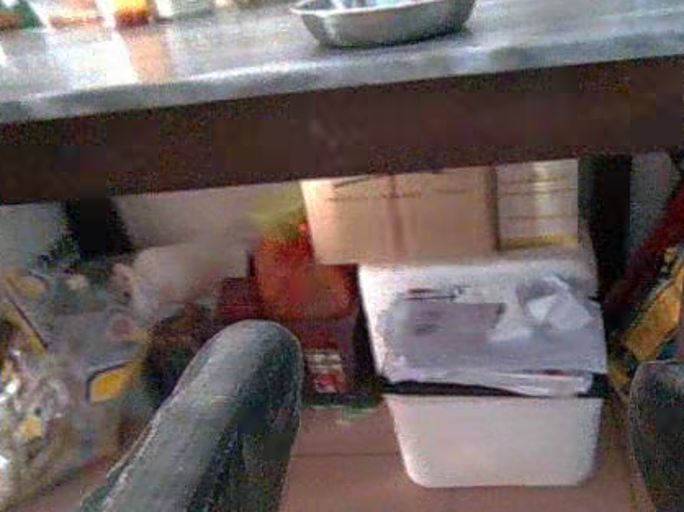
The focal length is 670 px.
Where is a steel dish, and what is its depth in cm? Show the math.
Pixel: (388, 10)
Edge pixels: (303, 23), (475, 1)
Span in pixels = sqrt((475 - 303)^2 + (23 - 1)^2) = 173 px
True span: about 13.3 cm
Depth = focal length * true span / span in pixels = 670 * 13.3 / 173 = 51.5 cm
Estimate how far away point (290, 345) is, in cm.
10.0
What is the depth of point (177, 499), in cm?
6.2
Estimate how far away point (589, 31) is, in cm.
47.4
